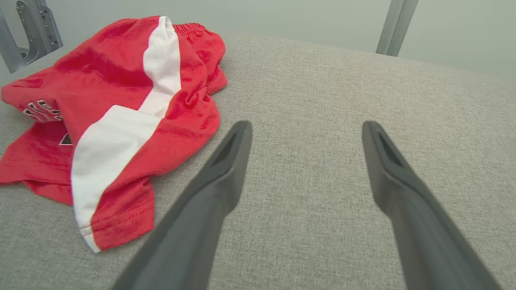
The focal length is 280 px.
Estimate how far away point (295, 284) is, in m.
0.162
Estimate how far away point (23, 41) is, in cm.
71.6
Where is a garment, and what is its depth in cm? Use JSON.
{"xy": [120, 107], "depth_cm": 19.9}
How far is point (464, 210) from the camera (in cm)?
21.2
